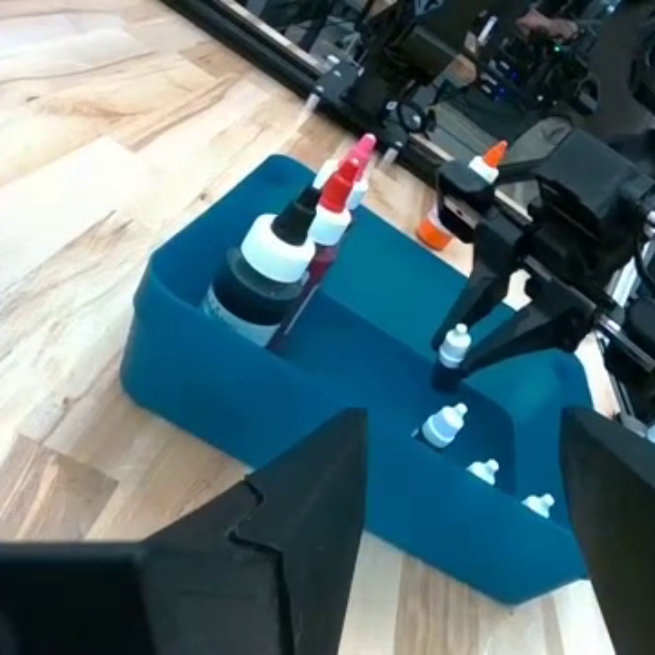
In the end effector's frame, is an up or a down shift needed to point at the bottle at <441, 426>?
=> down
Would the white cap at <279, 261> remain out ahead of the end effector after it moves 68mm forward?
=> yes
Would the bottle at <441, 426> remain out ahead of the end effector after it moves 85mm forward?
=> yes
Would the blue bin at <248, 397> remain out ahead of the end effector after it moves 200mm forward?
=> no
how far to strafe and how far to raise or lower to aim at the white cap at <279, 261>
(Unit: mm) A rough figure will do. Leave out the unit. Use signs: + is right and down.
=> -65, -2
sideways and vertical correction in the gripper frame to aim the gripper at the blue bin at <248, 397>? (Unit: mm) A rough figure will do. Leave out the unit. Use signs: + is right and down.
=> -81, 55
